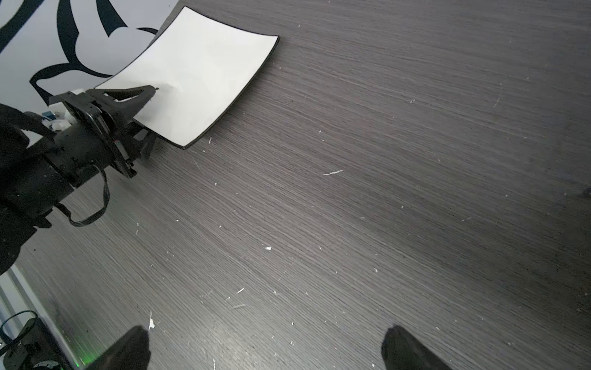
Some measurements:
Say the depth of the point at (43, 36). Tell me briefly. Estimated at 36.9 cm.
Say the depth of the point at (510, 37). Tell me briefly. Estimated at 32.3 cm.
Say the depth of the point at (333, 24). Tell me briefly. Estimated at 38.1 cm.
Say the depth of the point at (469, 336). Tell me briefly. Estimated at 23.7 cm.
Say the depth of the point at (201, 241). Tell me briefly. Estimated at 31.3 cm.
